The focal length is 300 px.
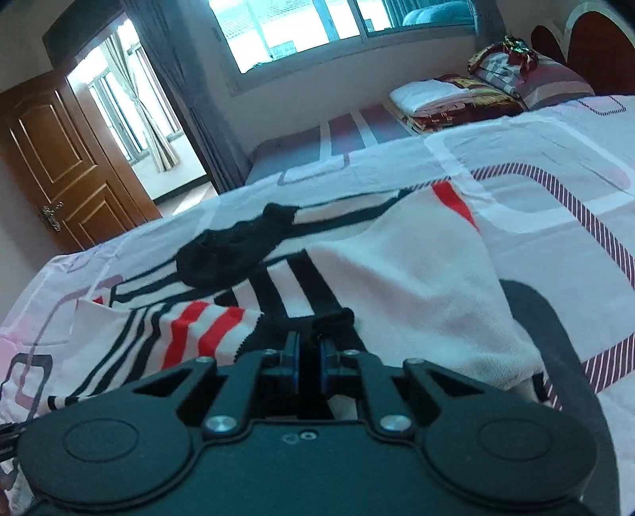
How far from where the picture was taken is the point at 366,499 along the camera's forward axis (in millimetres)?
40

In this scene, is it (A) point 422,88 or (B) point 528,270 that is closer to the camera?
(B) point 528,270

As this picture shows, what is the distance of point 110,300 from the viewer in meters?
0.33

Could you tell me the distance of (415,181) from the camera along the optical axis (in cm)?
30.8

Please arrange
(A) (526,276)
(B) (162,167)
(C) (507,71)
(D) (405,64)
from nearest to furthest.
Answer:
(A) (526,276) → (C) (507,71) → (D) (405,64) → (B) (162,167)

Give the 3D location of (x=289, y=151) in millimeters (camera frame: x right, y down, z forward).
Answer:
(-128, -631, 1454)

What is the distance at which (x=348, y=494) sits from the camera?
0.136 feet

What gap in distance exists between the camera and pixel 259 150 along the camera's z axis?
5.503 feet

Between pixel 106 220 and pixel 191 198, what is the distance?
155.2 centimetres

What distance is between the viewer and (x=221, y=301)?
0.25 metres

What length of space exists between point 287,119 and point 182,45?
857 mm

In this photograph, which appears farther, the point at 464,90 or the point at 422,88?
the point at 422,88

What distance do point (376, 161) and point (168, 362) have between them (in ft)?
1.11

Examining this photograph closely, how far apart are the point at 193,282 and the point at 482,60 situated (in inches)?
70.52

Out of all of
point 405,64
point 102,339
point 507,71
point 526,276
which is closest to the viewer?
point 526,276

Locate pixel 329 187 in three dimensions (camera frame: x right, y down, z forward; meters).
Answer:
(0.018, -0.105, 0.358)

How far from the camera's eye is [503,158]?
0.29m

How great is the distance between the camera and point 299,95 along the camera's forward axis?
1597 millimetres

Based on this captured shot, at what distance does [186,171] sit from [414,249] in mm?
3747

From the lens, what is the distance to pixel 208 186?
3.26m

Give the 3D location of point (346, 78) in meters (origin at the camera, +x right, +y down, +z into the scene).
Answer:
(0.195, -1.191, 1.527)

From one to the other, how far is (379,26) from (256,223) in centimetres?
183.8

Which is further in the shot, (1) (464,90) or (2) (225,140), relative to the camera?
(2) (225,140)
